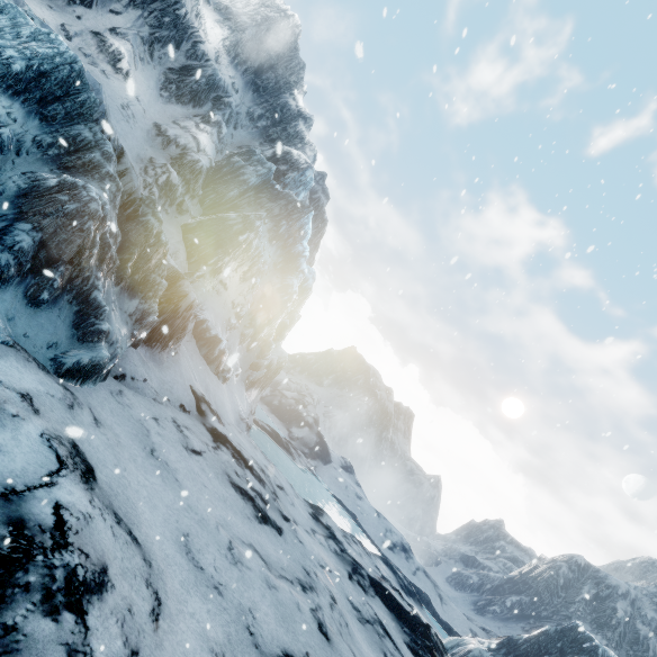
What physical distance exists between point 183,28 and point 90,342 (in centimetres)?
2559

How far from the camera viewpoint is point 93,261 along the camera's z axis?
8.66 metres

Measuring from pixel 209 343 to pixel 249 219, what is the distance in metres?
8.49

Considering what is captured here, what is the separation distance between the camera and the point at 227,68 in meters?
29.6

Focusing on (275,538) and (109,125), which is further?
(275,538)

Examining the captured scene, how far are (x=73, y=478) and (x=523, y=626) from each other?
71.1m

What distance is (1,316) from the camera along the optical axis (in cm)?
657

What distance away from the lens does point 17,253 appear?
6904 mm

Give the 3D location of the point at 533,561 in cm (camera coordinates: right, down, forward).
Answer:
(3658, 4176, 6596)

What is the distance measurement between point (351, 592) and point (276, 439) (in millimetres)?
21957

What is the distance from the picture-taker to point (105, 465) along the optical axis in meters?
6.51

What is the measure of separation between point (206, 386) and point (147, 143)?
45.1 feet

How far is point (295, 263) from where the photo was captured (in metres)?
27.9

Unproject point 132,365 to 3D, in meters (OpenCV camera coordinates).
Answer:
(-6.18, 1.14, 11.10)

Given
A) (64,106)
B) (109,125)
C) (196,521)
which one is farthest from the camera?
(109,125)

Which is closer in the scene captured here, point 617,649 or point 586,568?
point 617,649

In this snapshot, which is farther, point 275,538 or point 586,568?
point 586,568

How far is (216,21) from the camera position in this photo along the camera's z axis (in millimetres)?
28881

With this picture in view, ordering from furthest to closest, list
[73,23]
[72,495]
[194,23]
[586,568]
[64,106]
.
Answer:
[586,568]
[194,23]
[73,23]
[64,106]
[72,495]

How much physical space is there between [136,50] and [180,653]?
2727cm

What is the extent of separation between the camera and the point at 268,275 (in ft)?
86.9

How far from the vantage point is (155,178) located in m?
18.0

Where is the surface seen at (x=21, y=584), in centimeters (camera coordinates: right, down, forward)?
(-306, 254, 351)
